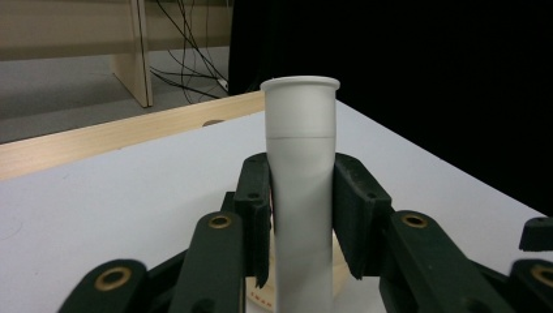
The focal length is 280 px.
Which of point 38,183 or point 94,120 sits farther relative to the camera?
point 94,120

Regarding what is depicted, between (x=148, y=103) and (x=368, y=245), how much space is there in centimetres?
185.7

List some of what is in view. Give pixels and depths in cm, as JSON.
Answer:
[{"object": "white tube", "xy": [301, 196], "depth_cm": 8.3}]

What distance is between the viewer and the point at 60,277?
21.6 cm

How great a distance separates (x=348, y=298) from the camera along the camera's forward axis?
0.242 metres

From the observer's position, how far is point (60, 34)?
50.54 inches

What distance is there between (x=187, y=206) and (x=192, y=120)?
204 mm

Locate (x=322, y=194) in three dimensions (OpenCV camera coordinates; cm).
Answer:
(1.4, 1.2, 8.4)

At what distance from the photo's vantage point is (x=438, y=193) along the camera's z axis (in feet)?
1.252

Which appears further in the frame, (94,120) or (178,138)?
(94,120)

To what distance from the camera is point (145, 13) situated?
142.5 centimetres

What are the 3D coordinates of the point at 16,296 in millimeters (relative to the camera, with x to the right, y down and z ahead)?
(-185, 101, 201)

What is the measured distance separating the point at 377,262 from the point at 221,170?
29.0cm

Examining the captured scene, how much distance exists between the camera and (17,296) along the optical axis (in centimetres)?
20.1

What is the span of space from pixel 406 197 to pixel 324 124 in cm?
32.8

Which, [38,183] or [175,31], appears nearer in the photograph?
[38,183]

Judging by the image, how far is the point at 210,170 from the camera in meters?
0.342

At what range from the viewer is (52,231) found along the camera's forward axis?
0.245 m
